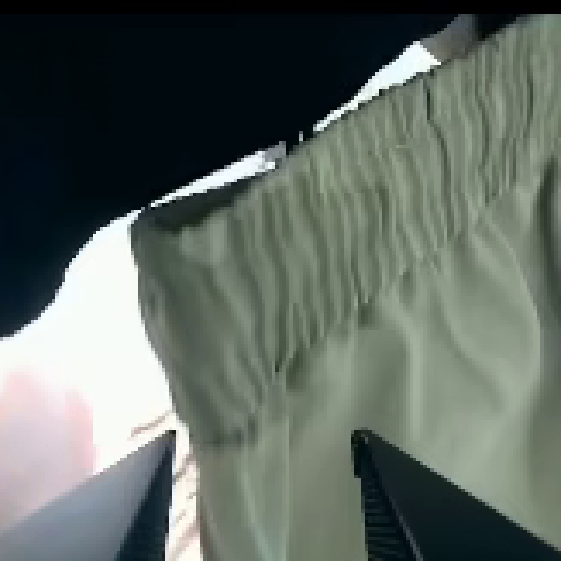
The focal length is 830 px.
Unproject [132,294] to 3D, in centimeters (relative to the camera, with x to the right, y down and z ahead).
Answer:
(-3.8, 0.4, 21.2)

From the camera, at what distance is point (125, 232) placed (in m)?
0.206

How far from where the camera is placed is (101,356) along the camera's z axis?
20.6 centimetres

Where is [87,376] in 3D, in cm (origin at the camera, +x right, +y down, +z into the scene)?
(-4.8, 2.4, 20.4)

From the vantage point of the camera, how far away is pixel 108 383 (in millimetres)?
209

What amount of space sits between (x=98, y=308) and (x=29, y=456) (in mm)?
40

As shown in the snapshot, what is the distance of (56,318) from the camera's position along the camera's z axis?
19.7cm

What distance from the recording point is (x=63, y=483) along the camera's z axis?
20.4cm

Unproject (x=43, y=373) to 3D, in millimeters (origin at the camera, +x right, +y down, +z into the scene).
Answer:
(-57, 22, 197)

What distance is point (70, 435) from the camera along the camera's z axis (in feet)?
0.669

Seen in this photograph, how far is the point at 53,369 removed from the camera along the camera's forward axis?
198 mm

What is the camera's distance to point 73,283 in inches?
7.81

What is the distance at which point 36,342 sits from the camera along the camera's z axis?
0.638 ft
